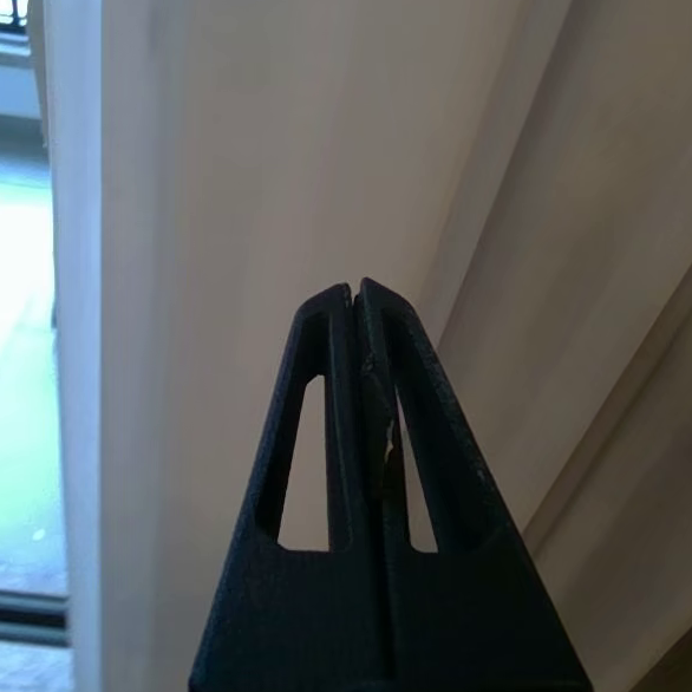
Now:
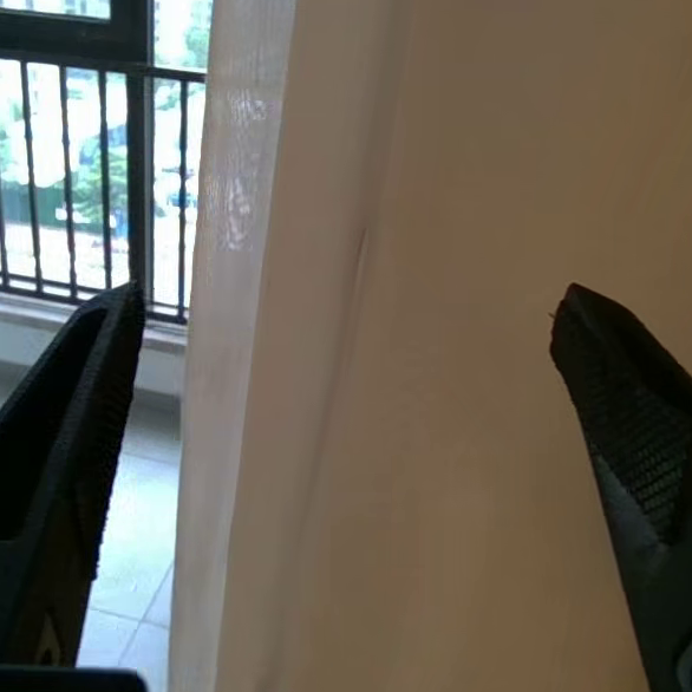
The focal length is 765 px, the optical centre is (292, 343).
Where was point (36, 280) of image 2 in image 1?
out of view
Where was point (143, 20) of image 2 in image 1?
out of view
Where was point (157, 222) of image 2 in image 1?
out of view
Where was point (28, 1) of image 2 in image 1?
out of view
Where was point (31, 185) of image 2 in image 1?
out of view
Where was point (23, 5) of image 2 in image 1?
out of view
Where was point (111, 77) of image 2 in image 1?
out of view
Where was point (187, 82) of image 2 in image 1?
out of view
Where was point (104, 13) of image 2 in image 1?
out of view
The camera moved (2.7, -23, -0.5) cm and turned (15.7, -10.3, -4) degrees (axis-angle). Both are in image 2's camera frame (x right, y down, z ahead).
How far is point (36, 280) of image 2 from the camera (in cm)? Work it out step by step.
Same point in image 1: out of view, so can't triangulate
Depth ~ 255.7 cm
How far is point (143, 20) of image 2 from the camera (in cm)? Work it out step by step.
Same point in image 1: out of view, so can't triangulate
Depth ~ 210.9 cm
